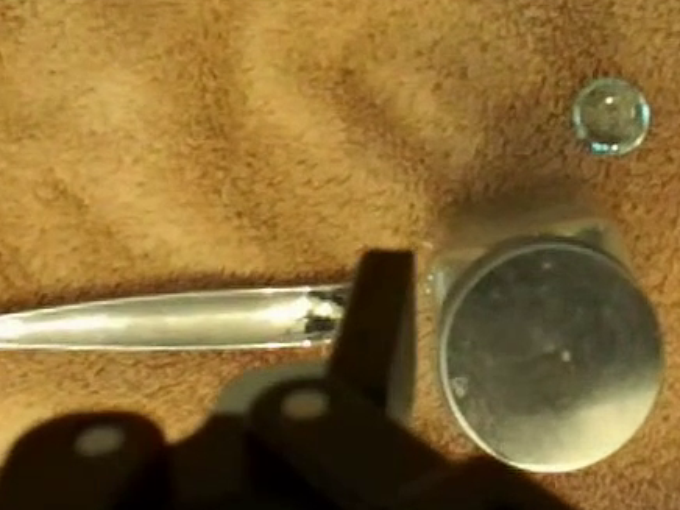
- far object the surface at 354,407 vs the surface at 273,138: The surface at 273,138.
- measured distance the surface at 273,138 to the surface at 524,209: 80 millimetres.
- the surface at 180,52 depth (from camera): 309 millimetres.
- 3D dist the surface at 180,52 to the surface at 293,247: 60 millimetres.
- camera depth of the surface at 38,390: 328 millimetres.
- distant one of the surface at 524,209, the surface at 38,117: The surface at 38,117.
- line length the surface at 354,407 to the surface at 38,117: 225 millimetres.
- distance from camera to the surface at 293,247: 317 millimetres.
